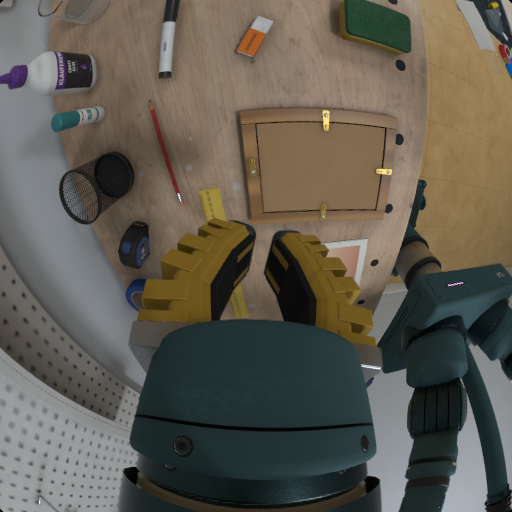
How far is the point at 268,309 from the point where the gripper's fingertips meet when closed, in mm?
382

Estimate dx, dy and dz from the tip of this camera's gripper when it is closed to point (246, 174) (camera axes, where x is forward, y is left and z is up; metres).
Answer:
(0.180, 0.016, 0.119)

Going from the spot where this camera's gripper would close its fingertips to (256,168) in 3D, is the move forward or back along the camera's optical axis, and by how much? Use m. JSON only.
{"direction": "forward", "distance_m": 0.158}

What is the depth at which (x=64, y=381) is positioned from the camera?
0.213m

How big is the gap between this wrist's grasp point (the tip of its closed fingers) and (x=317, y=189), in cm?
21.8

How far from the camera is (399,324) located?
41.4cm

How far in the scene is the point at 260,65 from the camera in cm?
20.1

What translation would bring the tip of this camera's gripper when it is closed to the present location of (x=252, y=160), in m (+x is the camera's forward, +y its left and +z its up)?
(0.149, 0.007, 0.128)

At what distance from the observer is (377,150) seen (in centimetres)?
24.8

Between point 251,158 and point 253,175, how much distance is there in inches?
0.98

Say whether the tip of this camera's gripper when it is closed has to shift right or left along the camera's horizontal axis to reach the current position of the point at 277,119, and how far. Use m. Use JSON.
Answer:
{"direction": "right", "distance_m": 0.025}

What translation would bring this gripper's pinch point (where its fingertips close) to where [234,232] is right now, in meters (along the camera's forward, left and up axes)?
(-0.015, 0.013, 0.013)

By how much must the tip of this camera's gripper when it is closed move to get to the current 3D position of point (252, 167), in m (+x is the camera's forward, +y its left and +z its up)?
(0.155, 0.007, 0.120)

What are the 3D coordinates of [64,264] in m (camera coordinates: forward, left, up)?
(0.282, 0.343, -0.015)

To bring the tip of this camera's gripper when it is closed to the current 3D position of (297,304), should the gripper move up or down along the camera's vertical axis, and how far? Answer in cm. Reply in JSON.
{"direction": "down", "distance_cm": 1.9}

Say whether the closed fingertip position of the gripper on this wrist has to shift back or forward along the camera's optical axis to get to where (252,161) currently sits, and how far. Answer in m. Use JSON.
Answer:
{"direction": "forward", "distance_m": 0.148}

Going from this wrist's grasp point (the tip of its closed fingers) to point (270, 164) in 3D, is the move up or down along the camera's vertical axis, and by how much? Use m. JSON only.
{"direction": "up", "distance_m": 0.125}

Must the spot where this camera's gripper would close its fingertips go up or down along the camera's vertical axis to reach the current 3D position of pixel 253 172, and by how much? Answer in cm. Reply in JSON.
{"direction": "up", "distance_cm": 11.4}
